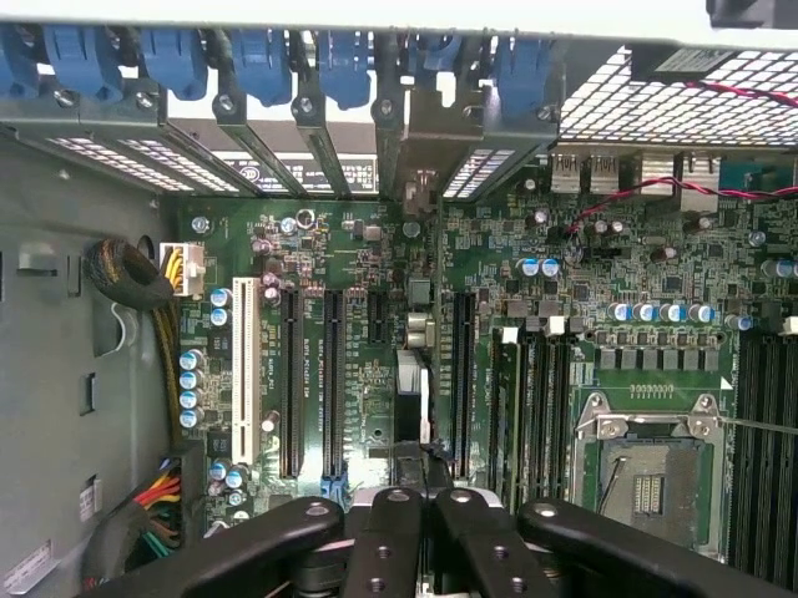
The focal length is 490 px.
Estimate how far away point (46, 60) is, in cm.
11.8
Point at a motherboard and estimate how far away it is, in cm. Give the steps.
Position in the image: (561, 354)
Opposite edges: (181, 342), (737, 378)
Apparent size = √((737 - 181)² + (378 - 342)²) = 557 px
True size ≈ 27.4 cm
Distance = focal length × true size / apparent size = 490 × 27.4 / 557 = 24.1 cm
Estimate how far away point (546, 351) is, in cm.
23.6
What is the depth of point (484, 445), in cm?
24.0
